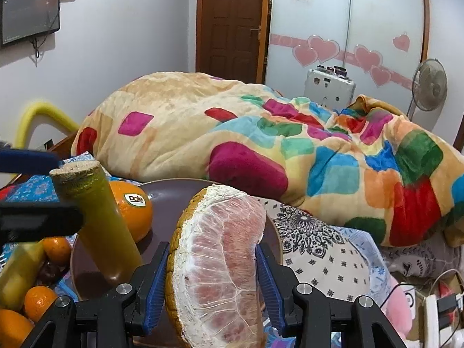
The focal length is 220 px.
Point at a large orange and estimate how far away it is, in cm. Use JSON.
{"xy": [134, 203], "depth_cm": 17.3}
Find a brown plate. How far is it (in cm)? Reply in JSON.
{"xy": [170, 197], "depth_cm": 24.9}
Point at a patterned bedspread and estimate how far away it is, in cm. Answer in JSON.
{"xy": [361, 167], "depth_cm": 39.2}
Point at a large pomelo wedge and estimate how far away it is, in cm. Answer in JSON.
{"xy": [213, 308], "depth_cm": 8.5}
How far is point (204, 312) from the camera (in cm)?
8.2
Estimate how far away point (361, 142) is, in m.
0.573
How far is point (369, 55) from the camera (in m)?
1.123
